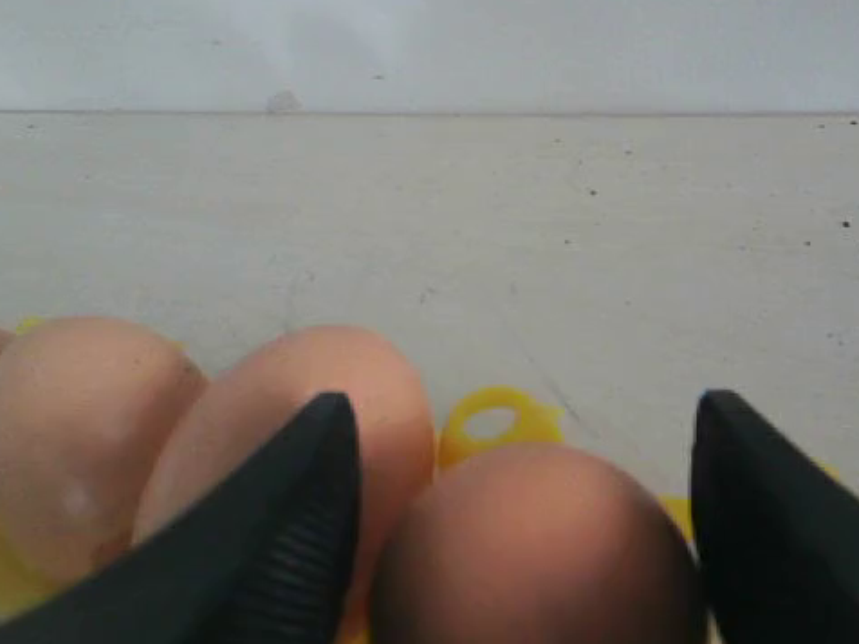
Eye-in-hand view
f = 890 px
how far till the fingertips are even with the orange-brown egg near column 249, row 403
0.014 meters

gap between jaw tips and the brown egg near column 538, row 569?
0.026 meters

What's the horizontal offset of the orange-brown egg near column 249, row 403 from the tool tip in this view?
0.041 meters left

